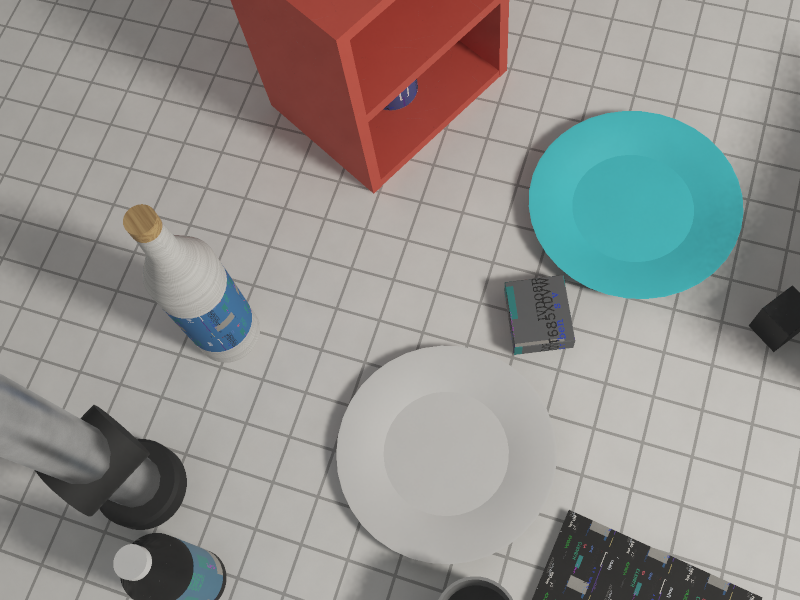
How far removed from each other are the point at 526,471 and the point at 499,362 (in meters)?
0.124

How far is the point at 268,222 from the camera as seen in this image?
1.142m

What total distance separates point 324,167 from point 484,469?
16.82 inches

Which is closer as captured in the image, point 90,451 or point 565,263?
point 90,451

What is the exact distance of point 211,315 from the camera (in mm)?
952

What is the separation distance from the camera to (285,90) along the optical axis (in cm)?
110.6

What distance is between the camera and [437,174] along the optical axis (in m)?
1.146

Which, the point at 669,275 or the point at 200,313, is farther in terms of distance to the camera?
the point at 669,275

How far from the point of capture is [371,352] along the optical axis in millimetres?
1069

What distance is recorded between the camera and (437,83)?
1.176m

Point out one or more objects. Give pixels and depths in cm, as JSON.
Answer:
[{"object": "plate", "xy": [446, 454], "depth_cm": 101.5}, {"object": "bottle", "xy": [169, 570], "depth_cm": 84.2}]

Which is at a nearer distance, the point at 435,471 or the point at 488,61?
the point at 435,471

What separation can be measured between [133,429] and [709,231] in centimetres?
70.2

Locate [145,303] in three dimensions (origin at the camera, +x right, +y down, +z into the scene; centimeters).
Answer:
(-30.7, 0.4, 111.7)

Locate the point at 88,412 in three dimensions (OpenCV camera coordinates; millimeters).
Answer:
(-299, 108, 890)

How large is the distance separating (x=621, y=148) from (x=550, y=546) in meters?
0.483

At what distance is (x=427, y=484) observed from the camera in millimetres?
1005

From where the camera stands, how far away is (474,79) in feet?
3.850
